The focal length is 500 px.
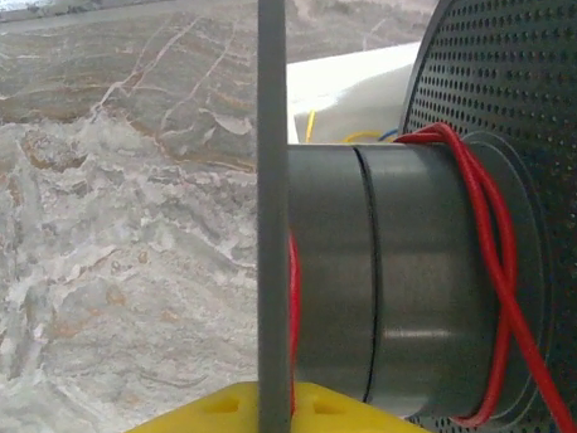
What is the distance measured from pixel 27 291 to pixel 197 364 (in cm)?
13.8

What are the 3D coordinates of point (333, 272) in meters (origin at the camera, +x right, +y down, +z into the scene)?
(0.010, 0.013, 0.114)

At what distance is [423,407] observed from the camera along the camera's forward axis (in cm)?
12.2

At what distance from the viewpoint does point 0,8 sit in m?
0.392

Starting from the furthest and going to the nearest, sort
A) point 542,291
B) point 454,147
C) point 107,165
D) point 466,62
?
point 107,165 → point 466,62 → point 454,147 → point 542,291

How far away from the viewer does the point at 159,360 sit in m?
0.347

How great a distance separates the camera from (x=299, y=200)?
0.118 m

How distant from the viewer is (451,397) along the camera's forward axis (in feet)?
0.394

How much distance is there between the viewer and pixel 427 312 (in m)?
0.114

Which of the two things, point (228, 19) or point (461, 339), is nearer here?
point (461, 339)

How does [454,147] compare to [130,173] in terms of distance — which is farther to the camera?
[130,173]

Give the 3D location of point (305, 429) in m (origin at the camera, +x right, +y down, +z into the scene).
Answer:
(0.002, 0.031, 0.071)

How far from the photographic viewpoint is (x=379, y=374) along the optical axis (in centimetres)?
11.5

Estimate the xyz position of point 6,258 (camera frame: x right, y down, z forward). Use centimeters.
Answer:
(-21.2, 3.2, 35.8)

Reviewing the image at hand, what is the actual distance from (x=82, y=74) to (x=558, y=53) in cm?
36.3

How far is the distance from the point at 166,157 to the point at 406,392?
0.297 metres

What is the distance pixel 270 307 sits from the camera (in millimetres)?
55

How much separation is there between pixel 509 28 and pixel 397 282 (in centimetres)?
7.3

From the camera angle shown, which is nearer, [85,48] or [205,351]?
[205,351]

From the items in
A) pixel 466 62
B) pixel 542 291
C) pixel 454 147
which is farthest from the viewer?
pixel 466 62

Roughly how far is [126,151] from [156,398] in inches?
7.25

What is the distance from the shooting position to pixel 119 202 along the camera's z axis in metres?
0.368

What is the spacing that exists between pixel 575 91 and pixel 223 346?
0.957 ft
